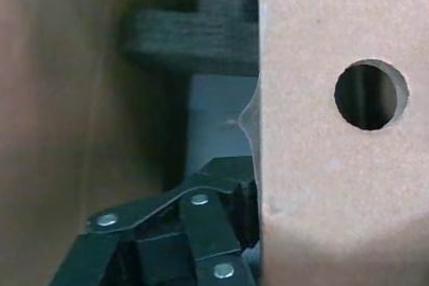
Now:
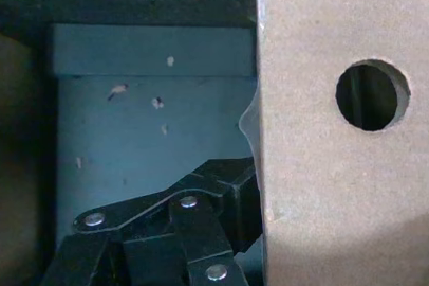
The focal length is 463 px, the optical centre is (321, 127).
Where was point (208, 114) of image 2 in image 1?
hidden
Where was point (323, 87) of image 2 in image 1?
moved
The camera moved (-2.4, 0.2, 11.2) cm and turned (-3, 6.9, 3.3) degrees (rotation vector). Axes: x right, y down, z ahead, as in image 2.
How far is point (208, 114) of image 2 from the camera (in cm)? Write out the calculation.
Same point in image 1: hidden, so can't triangulate
Estimated depth ≈ 34.1 cm
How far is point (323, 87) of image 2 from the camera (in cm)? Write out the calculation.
Same point in image 1: it moved, so can't triangulate
Estimated depth ≈ 11.9 cm
